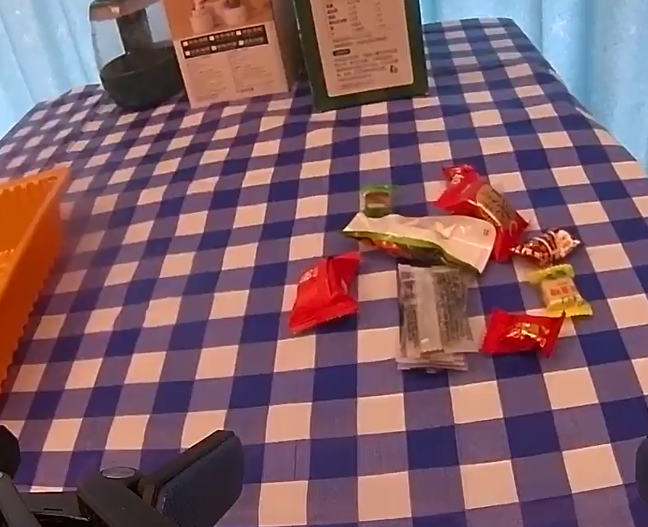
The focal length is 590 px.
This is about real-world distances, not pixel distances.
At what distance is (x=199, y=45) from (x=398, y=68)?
0.253 m

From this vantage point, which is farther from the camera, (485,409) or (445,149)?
(445,149)

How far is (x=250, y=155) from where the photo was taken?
607 mm

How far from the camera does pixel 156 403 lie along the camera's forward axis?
38.8cm

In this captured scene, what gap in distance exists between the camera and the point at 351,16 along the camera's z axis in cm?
58.4

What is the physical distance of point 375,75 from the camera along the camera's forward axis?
62.5 cm

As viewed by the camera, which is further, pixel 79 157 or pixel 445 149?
pixel 79 157

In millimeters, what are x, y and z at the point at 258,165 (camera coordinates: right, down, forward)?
(-67, -97, 589)

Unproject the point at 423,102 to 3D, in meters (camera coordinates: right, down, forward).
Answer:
(0.103, -0.174, 0.627)

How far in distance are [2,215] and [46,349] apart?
0.644ft

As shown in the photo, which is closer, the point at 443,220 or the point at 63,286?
the point at 443,220

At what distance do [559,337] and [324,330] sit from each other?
15.6 centimetres

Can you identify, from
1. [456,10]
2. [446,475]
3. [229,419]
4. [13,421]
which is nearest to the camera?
[446,475]

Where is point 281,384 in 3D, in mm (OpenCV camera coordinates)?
(-28, 76, 379)

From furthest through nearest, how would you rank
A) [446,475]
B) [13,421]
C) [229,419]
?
1. [13,421]
2. [229,419]
3. [446,475]

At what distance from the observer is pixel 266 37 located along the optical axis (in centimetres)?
68.0

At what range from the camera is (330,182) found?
1.777 ft

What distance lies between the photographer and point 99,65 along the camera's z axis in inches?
30.75

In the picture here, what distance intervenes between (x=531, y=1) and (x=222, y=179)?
22.05 inches

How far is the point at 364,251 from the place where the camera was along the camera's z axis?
0.461 meters

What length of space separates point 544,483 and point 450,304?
0.131 metres

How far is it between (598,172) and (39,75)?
3.882ft

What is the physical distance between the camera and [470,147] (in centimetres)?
53.6
